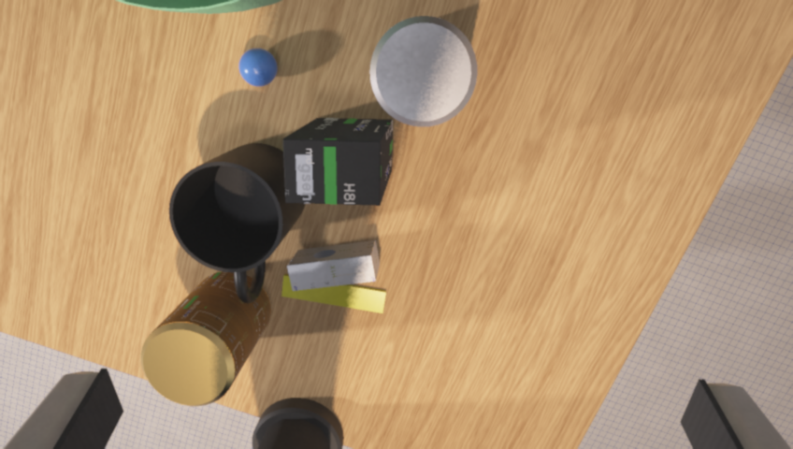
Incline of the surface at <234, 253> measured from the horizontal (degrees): 90
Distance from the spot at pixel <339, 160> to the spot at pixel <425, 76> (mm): 77
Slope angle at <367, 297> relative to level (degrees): 0
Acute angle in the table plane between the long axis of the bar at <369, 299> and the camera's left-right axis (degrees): 9
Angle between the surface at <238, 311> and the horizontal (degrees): 90
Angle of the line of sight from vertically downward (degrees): 18
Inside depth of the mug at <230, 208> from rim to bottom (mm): 82
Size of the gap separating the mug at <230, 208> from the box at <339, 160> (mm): 14
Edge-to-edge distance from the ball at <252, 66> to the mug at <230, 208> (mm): 49
